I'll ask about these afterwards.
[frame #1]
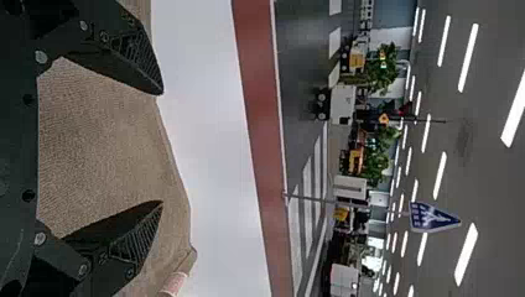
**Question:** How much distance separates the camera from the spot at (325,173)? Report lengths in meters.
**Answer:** 6.92 meters

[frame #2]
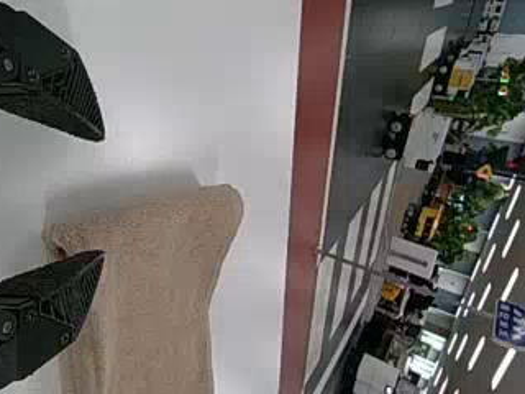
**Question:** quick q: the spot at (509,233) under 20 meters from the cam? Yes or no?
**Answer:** yes

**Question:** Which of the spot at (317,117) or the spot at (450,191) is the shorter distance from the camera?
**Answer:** the spot at (317,117)

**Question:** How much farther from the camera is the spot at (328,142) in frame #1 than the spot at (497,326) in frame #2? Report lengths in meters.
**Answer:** 4.22 meters

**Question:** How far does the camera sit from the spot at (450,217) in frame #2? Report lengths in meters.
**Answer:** 10.66 meters

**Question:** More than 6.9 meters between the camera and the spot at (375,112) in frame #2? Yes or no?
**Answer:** no

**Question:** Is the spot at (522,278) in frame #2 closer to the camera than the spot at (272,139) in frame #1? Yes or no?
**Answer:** no

